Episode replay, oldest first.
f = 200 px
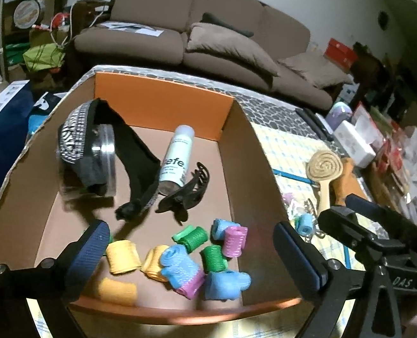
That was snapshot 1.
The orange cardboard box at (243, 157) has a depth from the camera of 0.268 meters.
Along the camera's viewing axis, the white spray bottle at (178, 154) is 0.260 meters out.
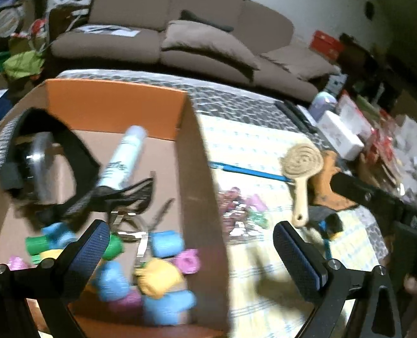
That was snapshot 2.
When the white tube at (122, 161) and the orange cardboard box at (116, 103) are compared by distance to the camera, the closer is the white tube.
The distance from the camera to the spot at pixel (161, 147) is 0.315 meters.
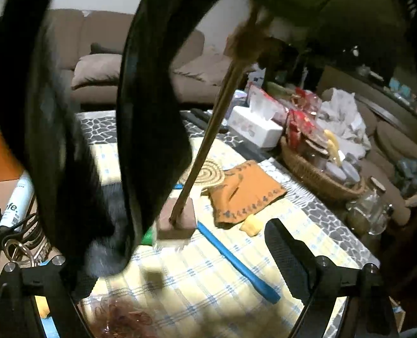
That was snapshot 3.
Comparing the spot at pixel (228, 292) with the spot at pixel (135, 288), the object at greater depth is the spot at pixel (228, 292).
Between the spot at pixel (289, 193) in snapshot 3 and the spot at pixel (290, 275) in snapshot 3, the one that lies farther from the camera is the spot at pixel (289, 193) in snapshot 3.
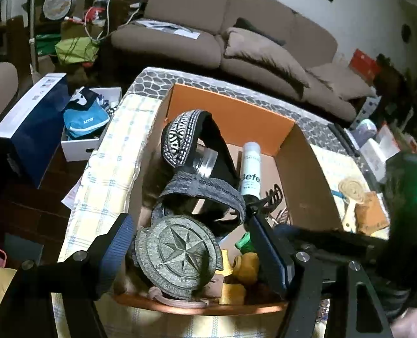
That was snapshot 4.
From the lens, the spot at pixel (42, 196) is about 0.507 meters away.
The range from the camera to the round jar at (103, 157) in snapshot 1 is 0.164 meters.
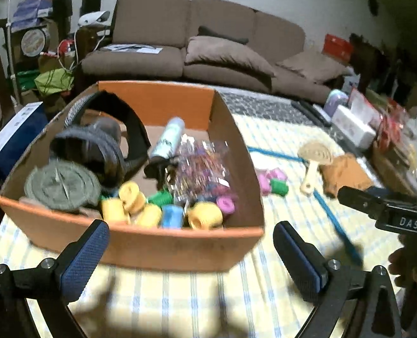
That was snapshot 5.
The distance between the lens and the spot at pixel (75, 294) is 0.057 meters.
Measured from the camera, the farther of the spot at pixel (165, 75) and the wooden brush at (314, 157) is the spot at pixel (165, 75).
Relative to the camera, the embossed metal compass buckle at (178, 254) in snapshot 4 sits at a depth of 0.149 meters.
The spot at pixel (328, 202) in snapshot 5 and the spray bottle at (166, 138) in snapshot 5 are 0.319 meters apart.
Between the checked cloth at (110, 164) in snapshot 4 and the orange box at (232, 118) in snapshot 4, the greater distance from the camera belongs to the orange box.
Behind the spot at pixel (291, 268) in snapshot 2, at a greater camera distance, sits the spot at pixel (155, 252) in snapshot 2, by 0.096 meters.
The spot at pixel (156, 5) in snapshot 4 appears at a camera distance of 1.049 meters.
